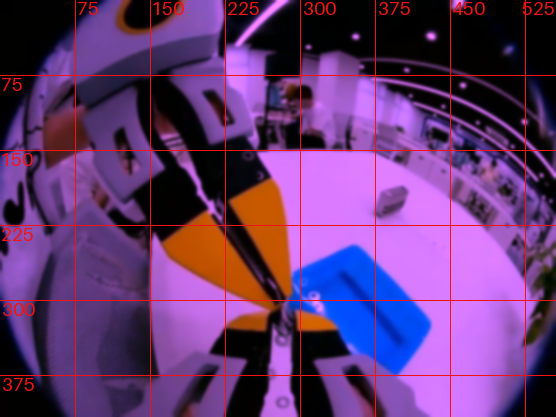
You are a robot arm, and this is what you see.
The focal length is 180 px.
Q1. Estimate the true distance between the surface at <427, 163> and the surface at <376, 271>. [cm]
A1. 284.6 cm

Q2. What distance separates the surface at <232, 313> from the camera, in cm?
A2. 21.6 cm

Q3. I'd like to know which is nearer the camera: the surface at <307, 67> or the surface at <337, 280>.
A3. the surface at <337, 280>

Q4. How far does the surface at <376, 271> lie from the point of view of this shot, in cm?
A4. 22.9 cm

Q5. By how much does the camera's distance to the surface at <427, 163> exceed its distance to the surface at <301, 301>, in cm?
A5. 178.3 cm

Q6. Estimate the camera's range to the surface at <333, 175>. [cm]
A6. 60.5 cm

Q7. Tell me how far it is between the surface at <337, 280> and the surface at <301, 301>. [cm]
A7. 9.2 cm

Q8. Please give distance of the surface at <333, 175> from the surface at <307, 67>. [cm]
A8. 467.2 cm

